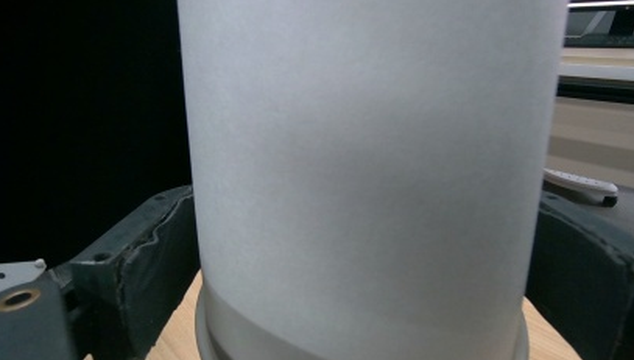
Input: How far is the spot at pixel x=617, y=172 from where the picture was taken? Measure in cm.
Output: 105.3
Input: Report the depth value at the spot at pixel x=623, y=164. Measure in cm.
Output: 103.6
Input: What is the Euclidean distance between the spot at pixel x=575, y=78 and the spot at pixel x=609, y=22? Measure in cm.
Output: 109.9
